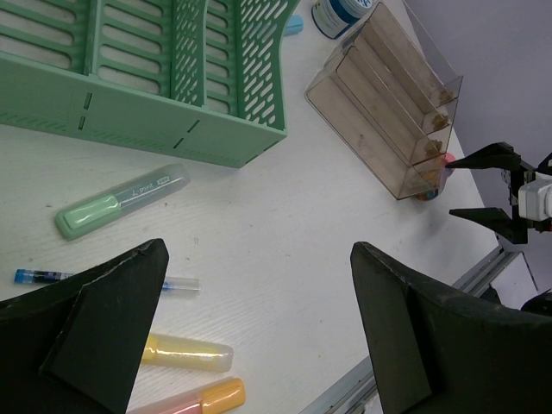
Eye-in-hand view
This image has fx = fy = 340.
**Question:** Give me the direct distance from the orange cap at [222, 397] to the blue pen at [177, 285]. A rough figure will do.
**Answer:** 10 cm

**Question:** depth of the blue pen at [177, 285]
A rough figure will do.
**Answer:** 31 cm

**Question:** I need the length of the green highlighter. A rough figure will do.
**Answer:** 12 cm

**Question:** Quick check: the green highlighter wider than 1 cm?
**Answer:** yes

